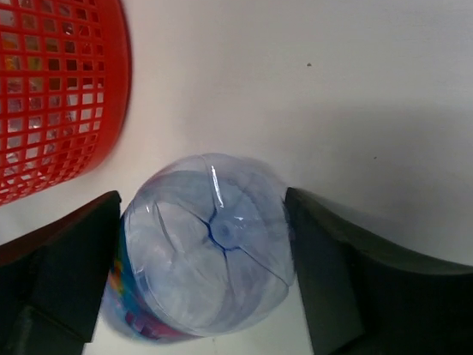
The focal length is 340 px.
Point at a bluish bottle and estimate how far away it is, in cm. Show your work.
Position in the image: (209, 242)
Endpoints: (119, 255), (288, 237)
Apparent span = √((288 - 119)² + (255 - 237)²) = 170 px
Actual span ≈ 6.4 cm
Distance = focal length × actual span / apparent span = 340 × 6.4 / 170 = 12.8 cm
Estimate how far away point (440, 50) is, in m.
0.106
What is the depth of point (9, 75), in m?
0.155
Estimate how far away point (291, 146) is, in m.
0.146
